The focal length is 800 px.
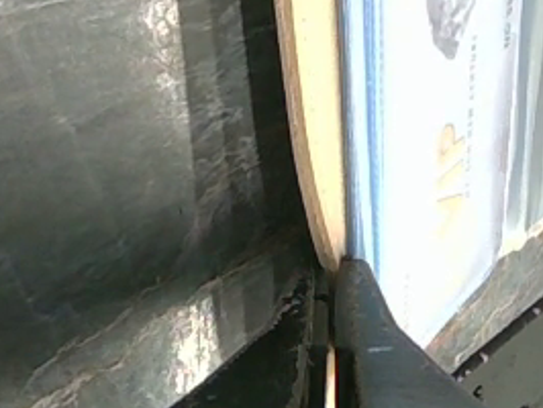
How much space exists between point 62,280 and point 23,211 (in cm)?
1.4

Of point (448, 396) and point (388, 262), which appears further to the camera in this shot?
point (388, 262)

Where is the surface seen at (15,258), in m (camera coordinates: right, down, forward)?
(-0.035, 0.007, 0.115)

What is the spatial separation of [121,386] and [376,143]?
61 millimetres

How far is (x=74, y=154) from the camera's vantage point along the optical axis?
116 millimetres

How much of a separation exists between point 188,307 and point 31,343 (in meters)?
0.030

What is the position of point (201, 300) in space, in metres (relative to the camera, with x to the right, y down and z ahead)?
(-0.012, 0.017, 0.144)

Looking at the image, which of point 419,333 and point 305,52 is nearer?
point 305,52

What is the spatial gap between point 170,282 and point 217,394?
0.052 metres

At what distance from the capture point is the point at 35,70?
10.7cm

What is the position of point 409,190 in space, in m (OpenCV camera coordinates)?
(0.028, -0.003, 0.159)

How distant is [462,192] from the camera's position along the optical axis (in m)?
0.176

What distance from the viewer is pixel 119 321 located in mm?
132

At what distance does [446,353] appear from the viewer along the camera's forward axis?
8.77 inches

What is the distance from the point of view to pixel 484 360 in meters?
0.243

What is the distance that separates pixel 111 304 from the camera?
0.130m

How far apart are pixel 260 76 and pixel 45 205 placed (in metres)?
0.042

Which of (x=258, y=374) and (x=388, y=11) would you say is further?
(x=388, y=11)

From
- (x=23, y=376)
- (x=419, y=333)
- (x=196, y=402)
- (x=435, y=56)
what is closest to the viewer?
(x=196, y=402)

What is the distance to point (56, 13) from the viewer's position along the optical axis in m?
0.106

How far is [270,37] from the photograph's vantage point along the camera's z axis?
5.29 inches

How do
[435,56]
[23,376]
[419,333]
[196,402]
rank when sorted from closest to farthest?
[196,402], [23,376], [435,56], [419,333]

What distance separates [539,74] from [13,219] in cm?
13.0
